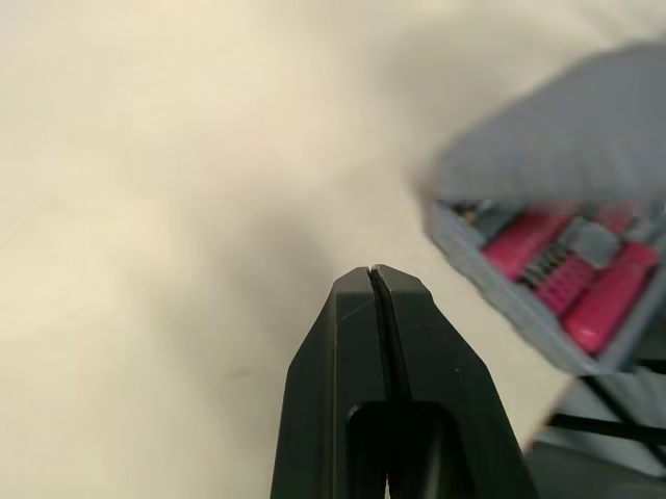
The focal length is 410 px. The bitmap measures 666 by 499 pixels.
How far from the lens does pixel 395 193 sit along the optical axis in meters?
0.224

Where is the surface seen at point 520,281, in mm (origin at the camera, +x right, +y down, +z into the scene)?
(94, 16, 206)

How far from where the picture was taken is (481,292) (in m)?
0.213

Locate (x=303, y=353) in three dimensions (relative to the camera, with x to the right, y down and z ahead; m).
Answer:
(-0.005, 0.017, 0.068)

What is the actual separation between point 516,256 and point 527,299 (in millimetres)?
23

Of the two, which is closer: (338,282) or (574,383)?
(338,282)

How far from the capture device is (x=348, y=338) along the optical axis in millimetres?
66

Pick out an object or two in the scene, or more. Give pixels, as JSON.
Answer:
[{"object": "tool case", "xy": [563, 155]}]

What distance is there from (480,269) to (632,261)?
9.5 cm

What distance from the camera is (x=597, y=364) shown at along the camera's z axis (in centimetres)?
19.9

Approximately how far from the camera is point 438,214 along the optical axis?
0.695 feet

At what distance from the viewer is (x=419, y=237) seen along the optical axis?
0.709ft

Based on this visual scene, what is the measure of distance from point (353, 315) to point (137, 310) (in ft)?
0.424

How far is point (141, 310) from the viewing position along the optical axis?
6.63 inches

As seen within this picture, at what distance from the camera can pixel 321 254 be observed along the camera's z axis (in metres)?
0.200

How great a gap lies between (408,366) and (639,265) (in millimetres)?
230

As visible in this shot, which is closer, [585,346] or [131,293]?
[131,293]

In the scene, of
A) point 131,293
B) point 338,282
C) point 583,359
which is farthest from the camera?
point 583,359
